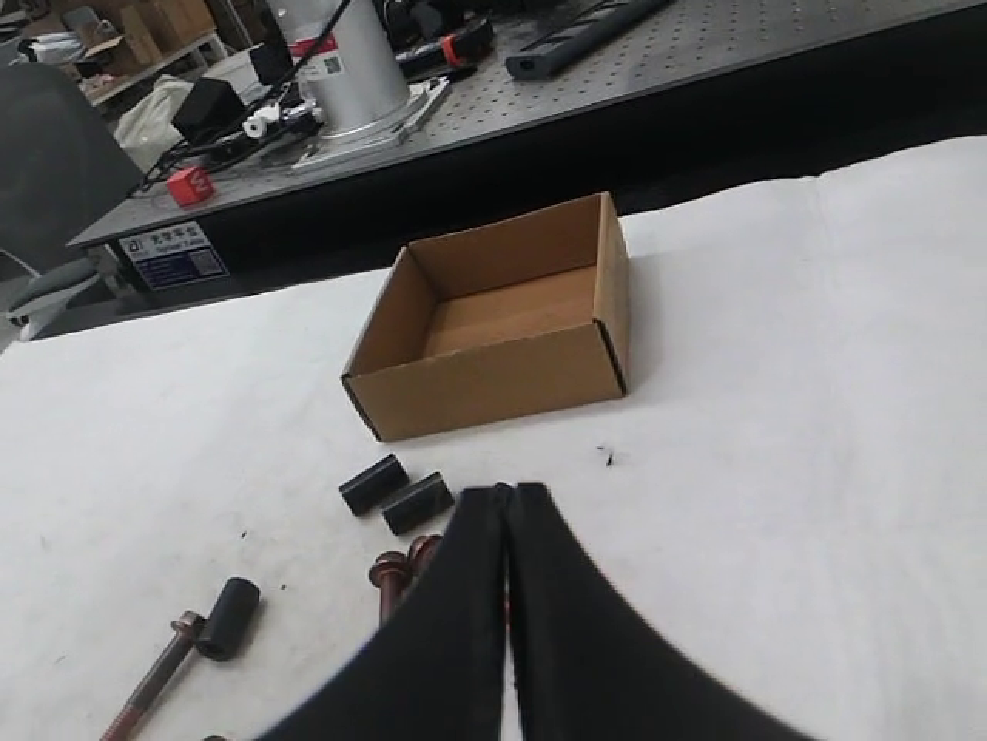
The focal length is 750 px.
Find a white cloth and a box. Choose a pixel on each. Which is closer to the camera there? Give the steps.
White cloth: pixel (787, 510), depth ~ 28.3 cm
Box: pixel (498, 323), depth ~ 46.2 cm
Depths: 28.3 < 46.2
Answer: white cloth
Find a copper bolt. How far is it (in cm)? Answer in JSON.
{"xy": [187, 629], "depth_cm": 32.4}
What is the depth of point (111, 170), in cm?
126.5
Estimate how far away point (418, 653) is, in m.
0.078
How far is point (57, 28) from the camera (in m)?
2.515
